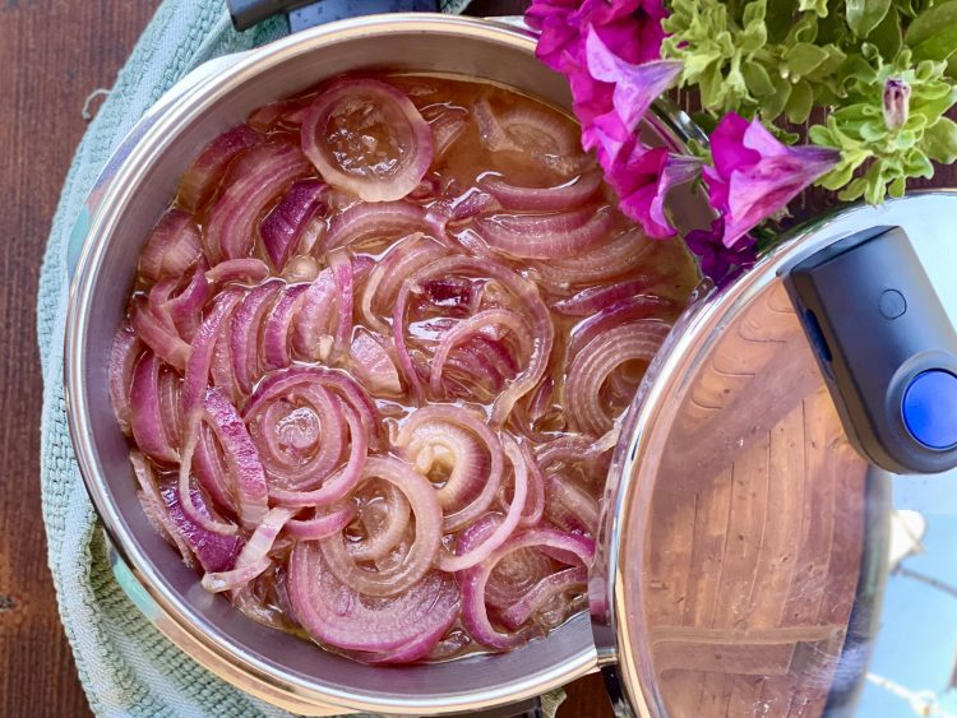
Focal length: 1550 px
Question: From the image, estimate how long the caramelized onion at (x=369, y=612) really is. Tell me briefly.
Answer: 0.065 m.

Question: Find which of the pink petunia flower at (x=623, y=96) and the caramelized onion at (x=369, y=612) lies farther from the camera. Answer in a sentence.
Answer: It's the caramelized onion.

